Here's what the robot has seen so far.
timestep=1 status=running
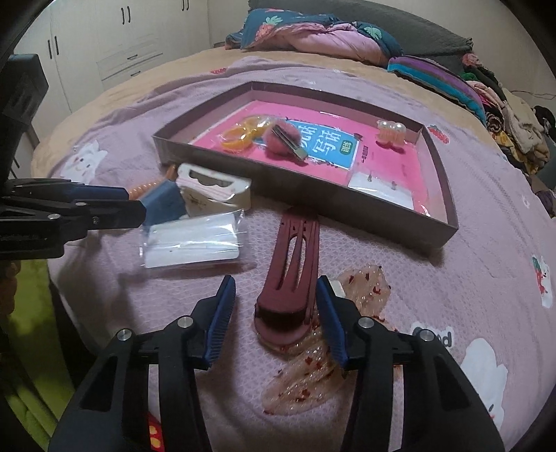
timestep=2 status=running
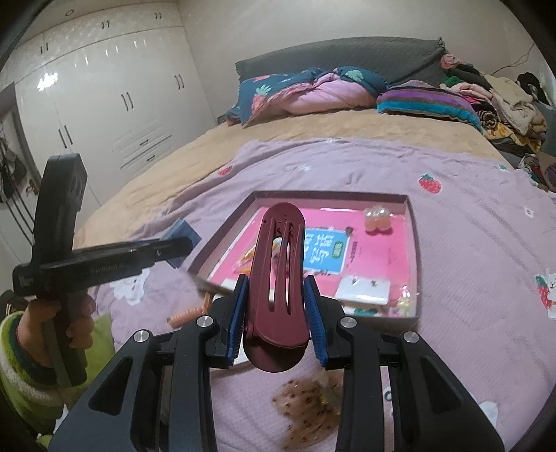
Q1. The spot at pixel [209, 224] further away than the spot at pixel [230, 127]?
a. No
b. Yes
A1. a. No

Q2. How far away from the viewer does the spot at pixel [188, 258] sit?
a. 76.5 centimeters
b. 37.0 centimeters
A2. b. 37.0 centimeters

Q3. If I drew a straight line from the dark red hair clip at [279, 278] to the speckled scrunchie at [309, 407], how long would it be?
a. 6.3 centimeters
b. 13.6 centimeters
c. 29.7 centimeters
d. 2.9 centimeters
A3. b. 13.6 centimeters

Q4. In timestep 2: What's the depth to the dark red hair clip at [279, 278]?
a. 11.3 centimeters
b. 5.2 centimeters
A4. a. 11.3 centimeters

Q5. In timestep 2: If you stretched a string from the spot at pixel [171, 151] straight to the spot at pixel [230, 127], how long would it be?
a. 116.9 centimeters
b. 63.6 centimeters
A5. a. 116.9 centimeters

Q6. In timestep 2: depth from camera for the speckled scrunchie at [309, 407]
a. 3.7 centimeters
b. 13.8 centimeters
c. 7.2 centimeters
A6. b. 13.8 centimeters

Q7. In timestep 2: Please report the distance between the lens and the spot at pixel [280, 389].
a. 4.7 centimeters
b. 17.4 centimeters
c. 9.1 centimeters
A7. b. 17.4 centimeters

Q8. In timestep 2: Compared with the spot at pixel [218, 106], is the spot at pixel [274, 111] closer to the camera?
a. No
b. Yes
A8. b. Yes

